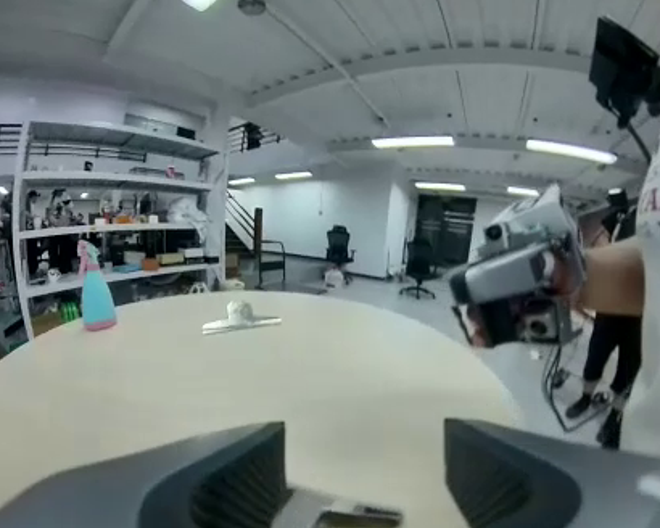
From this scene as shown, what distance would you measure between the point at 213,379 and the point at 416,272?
4.132 meters

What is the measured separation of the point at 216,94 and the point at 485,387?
3.586m

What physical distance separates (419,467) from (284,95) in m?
3.395

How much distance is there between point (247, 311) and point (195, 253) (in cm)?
211.7

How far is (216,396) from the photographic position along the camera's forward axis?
0.280 meters

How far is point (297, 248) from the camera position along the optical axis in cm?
594.2

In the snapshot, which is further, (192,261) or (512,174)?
(512,174)

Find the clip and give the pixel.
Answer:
(319, 520)

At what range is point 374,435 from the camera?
8.69 inches

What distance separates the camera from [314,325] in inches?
21.34

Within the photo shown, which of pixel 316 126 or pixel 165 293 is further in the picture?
pixel 316 126

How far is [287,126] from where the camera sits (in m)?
3.644

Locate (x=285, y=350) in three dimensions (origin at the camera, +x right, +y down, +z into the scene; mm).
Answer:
(-82, 153, 418)

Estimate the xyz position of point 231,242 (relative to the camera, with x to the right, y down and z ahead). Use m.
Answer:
(-2.354, -0.550, 5.713)

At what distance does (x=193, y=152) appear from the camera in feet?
7.812

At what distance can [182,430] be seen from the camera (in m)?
0.214

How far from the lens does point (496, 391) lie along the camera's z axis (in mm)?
283

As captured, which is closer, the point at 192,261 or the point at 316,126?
the point at 192,261
